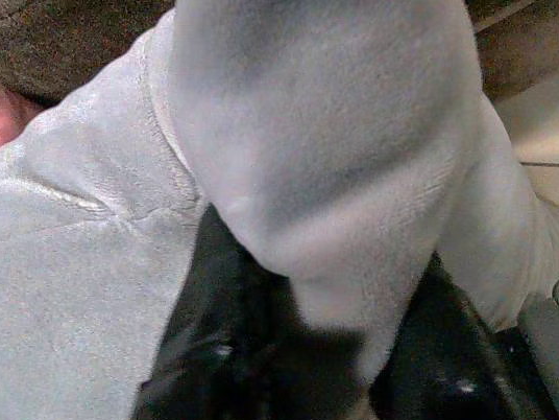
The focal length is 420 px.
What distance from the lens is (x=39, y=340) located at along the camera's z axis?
96mm

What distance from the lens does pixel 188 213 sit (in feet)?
0.303

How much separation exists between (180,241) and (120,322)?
22 mm

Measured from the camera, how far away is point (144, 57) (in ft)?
0.313

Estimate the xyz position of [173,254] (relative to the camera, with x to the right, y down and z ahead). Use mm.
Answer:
(-23, 10, 92)

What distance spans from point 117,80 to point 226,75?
0.054m

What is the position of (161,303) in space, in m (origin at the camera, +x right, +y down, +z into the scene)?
(-0.025, 0.020, 0.090)

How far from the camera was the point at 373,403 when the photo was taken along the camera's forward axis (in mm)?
68

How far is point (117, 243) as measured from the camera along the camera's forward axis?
0.317ft

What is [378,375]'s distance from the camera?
0.067m

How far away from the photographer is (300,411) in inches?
2.77

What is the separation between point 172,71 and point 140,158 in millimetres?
36

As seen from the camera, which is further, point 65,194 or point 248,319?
point 65,194

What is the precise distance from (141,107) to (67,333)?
0.054m

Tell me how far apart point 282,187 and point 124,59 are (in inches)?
2.80

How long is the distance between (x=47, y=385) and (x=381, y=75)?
3.76 inches

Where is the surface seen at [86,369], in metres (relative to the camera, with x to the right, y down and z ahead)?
(-0.042, 0.034, 0.092)

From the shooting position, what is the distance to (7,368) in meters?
0.099

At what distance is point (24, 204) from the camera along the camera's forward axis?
0.106m

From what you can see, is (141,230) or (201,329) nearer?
(201,329)
